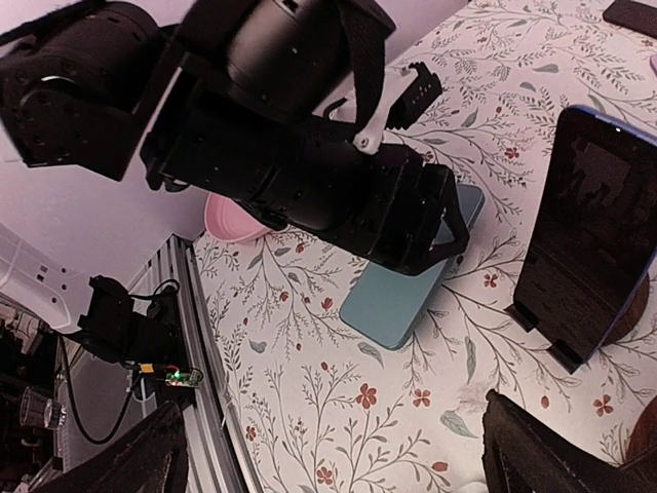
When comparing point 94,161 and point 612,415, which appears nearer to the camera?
point 94,161

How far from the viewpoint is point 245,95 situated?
12.2 cm

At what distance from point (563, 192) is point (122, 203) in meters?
0.59

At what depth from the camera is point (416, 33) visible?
20.68 inches

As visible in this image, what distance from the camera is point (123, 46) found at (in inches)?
4.44

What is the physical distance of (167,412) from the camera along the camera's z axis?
0.09 metres

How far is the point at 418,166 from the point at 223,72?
0.11m

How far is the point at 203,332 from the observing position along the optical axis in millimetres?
406

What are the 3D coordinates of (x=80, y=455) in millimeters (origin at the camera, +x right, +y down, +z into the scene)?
(-459, 388, 446)

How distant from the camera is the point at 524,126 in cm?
29.3

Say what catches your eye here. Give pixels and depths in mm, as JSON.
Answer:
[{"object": "black stand", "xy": [554, 344], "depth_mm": 191}]

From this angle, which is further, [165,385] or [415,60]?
[415,60]

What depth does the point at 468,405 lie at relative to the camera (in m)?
0.21

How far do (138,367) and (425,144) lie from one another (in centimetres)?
40.6

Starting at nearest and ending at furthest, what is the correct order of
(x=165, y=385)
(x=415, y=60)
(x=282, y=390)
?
1. (x=282, y=390)
2. (x=165, y=385)
3. (x=415, y=60)

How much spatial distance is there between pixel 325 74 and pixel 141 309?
21.08 inches

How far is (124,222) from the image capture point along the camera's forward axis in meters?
0.53

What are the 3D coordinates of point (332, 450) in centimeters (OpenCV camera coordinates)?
(0.2, 16.8, 25.1)
